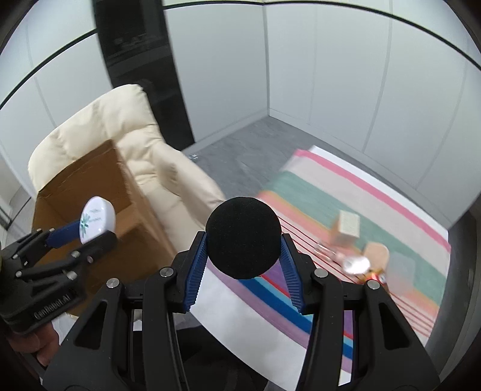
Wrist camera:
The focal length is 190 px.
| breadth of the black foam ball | 2 inches |
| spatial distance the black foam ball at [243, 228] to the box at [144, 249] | 7 inches |
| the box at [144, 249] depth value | 9 inches |
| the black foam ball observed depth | 5 inches |
